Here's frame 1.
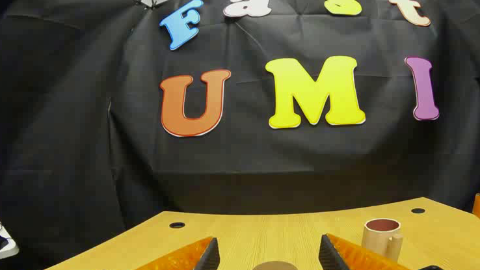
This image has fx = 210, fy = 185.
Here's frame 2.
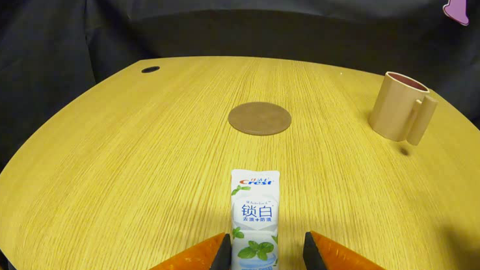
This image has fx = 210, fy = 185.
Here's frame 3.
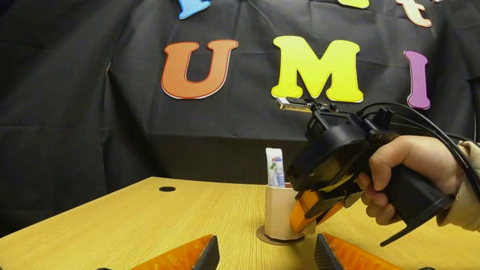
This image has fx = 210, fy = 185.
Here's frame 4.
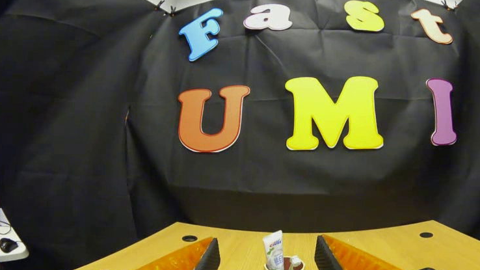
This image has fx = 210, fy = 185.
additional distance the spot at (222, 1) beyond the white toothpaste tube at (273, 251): 23.8 in
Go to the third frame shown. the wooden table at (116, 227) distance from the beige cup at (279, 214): 11.9 in
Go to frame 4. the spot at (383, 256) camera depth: 14.1 in
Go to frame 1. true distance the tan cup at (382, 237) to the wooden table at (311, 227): 11.7 in
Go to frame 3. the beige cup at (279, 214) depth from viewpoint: 11.3 in
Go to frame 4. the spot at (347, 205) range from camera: 23.7 in
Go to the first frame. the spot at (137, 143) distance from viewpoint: 29.2 in
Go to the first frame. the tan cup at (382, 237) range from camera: 9.8 in
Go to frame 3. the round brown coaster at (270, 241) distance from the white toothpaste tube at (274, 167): 5.6 in
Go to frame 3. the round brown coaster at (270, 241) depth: 11.8 in
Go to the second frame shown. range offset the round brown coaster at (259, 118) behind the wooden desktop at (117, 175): 3.6 in
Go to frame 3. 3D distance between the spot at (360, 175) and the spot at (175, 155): 25.4 in
